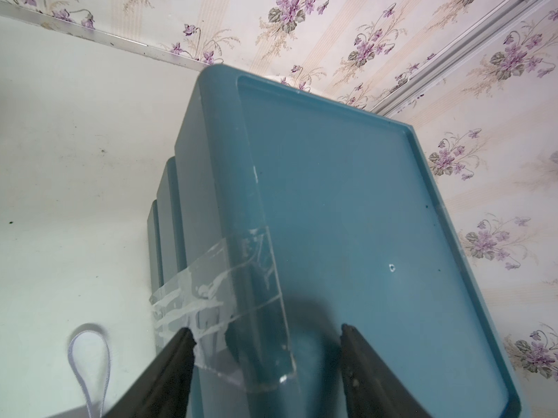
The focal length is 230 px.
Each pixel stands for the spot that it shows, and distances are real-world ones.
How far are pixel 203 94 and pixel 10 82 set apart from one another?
12.24 inches

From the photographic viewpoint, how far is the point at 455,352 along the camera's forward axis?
5.75 inches

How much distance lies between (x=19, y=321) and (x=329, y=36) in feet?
1.983

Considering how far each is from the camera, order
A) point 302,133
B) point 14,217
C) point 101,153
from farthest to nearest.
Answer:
point 101,153 > point 14,217 > point 302,133

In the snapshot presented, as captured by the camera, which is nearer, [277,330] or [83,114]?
[277,330]

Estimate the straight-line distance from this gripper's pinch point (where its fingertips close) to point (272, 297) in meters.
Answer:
0.024

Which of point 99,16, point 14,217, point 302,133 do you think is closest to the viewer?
point 302,133

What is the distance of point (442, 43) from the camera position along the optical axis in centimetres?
57.6

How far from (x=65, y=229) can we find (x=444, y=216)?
0.352m

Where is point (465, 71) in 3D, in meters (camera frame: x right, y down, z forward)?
(0.461, -0.320, 0.598)

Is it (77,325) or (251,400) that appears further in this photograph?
(77,325)

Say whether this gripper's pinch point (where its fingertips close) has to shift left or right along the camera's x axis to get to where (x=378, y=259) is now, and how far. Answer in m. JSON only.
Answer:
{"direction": "right", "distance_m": 0.058}

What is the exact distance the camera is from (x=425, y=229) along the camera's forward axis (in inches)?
6.92

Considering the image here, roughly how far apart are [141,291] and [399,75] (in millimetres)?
748

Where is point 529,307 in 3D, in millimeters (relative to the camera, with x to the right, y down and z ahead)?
(554, 205, 544)

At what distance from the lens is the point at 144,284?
0.838 ft

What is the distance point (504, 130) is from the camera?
55.7 centimetres

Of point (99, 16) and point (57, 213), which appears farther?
point (99, 16)

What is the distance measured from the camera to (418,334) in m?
0.131

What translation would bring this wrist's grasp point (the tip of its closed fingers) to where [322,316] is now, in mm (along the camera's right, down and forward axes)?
(21, -8, 1)

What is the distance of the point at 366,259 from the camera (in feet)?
0.416

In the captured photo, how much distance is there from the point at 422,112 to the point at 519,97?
19.1cm

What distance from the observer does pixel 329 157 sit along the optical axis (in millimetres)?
137

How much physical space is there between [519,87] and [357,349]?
28.93 inches

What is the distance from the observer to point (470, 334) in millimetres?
163

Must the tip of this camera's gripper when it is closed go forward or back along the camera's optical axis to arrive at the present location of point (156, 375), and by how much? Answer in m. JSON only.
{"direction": "back", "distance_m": 0.027}

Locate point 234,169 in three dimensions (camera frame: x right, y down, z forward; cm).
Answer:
(-1.8, -1.5, 9.3)
